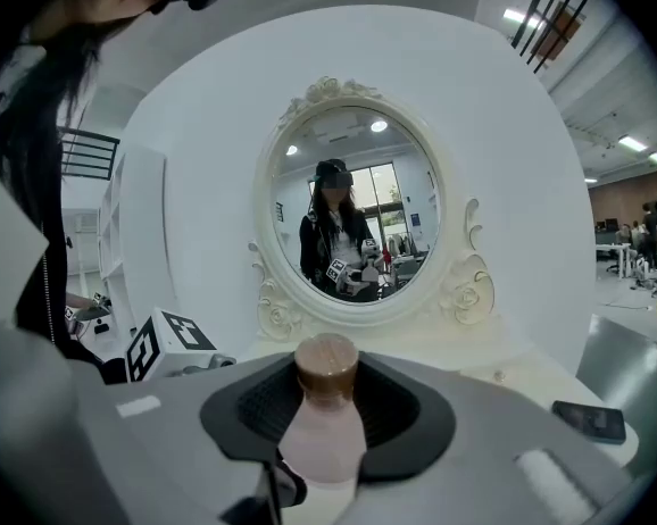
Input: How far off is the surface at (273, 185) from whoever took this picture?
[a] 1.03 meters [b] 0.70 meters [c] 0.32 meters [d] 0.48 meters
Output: d
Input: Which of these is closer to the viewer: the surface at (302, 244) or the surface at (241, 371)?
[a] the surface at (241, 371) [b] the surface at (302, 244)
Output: a
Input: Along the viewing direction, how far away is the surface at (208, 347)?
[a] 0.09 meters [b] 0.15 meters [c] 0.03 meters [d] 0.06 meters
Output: b
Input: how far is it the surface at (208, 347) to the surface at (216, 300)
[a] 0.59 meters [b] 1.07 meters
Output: a
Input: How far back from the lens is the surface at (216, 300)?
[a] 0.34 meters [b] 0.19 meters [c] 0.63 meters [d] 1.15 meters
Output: c
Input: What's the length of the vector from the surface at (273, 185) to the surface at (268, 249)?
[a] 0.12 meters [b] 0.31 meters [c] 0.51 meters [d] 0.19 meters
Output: d
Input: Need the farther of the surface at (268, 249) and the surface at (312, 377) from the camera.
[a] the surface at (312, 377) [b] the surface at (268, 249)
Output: b
